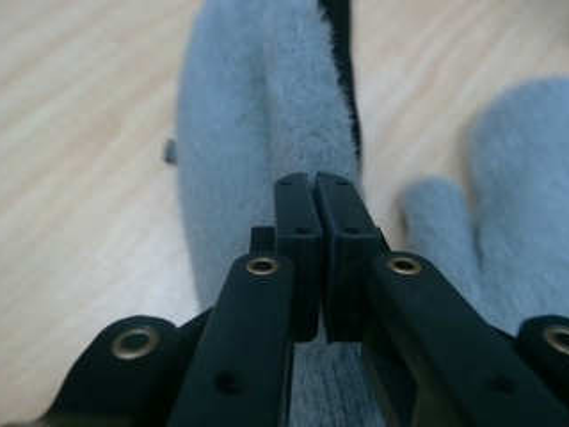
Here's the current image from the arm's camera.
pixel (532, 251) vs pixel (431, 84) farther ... pixel (431, 84)
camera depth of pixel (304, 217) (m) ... 0.090
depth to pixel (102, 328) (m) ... 0.186
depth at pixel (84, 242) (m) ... 0.206
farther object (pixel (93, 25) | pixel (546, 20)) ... pixel (93, 25)
